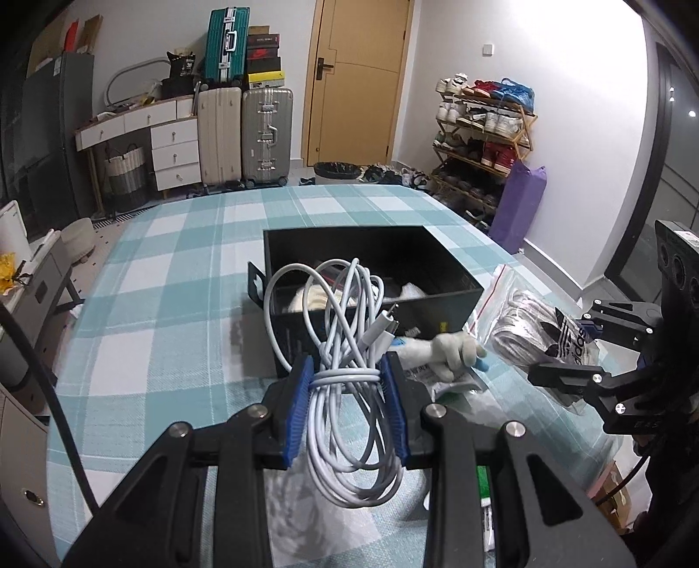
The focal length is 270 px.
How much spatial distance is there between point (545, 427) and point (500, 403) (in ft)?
0.195

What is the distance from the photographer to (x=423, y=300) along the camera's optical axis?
7.55 inches

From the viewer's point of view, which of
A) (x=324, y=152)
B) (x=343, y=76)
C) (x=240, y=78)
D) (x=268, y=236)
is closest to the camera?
(x=268, y=236)

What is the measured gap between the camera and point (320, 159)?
7.543 ft

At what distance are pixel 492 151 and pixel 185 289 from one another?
1.628 m

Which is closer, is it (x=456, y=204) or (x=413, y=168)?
(x=456, y=204)

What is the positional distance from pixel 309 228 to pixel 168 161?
1826 mm

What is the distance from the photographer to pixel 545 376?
131 millimetres

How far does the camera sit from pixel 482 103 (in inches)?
47.35

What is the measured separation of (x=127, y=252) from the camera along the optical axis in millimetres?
317

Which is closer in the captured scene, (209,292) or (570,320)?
(570,320)

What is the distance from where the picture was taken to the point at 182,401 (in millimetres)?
173

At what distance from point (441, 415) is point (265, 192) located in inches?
22.01

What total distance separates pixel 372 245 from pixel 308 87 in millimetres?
2279

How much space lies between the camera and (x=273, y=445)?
0.223 ft

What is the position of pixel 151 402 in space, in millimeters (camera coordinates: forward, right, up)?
(164, -163, -92)

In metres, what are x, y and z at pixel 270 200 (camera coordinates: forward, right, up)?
(0.494, -0.154, 0.178)

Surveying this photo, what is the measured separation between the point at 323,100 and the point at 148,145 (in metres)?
1.499

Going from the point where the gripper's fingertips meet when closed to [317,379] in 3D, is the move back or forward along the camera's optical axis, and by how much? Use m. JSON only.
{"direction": "back", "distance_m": 0.022}

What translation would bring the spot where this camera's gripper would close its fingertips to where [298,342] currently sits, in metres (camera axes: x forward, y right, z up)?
(0.051, -0.035, -0.001)

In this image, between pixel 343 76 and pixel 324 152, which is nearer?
pixel 343 76

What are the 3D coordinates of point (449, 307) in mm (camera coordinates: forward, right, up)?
(207, 82, -14)

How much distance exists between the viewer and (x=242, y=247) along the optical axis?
13.96 inches

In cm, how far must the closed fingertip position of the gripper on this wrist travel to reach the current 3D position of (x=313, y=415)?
3.6

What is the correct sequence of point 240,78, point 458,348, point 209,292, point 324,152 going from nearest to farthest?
1. point 458,348
2. point 209,292
3. point 240,78
4. point 324,152

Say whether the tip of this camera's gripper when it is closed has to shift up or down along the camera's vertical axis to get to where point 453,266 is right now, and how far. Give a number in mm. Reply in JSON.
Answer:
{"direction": "up", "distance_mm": 58}

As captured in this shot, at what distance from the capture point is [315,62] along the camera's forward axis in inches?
64.68
